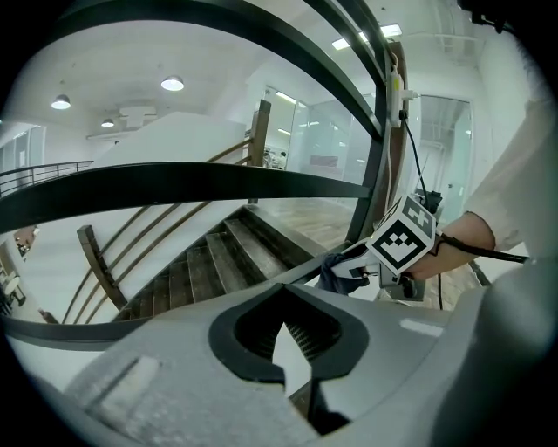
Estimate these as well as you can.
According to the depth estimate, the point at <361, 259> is 0.21 meters from the camera.
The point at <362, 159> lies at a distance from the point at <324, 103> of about 1.73 meters.
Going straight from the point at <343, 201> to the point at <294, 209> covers 1.41 meters.
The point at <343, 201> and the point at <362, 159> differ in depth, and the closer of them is the point at <362, 159>.
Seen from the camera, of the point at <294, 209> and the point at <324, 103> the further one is the point at <324, 103>.
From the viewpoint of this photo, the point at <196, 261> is 1.13 meters away.
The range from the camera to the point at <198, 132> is 1.05 meters.
